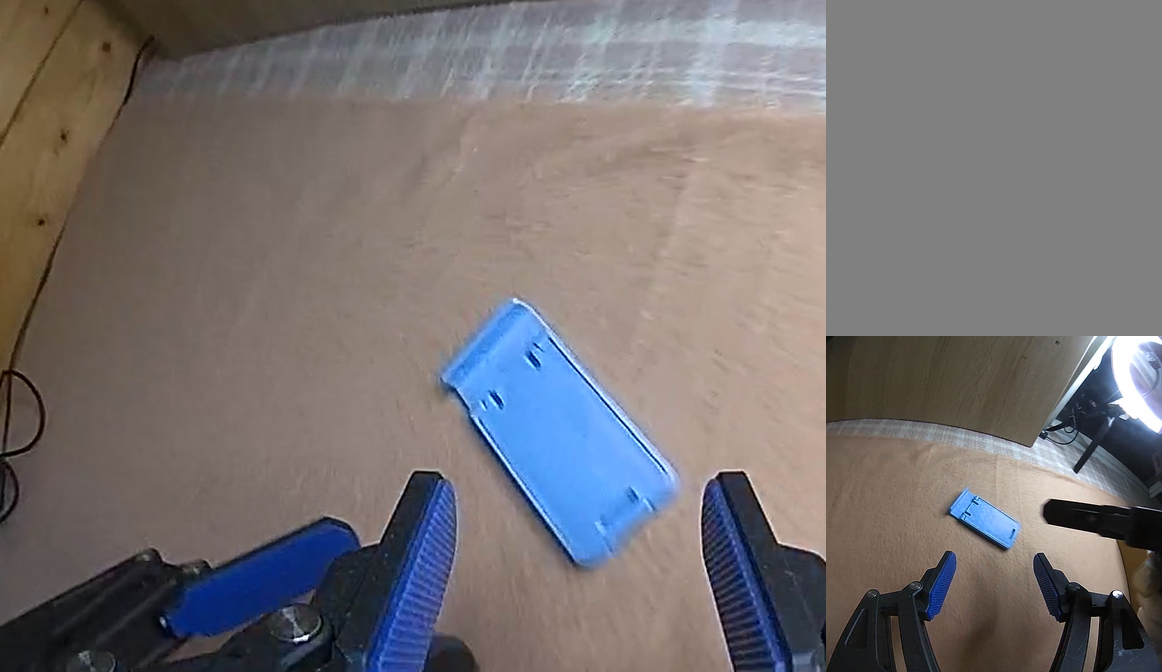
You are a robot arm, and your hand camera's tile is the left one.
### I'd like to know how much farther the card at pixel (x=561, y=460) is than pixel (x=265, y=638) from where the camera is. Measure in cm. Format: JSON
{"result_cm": 11.3}

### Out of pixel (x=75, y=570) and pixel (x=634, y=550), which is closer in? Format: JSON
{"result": "pixel (x=634, y=550)"}

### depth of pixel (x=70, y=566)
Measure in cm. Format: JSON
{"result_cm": 39.5}

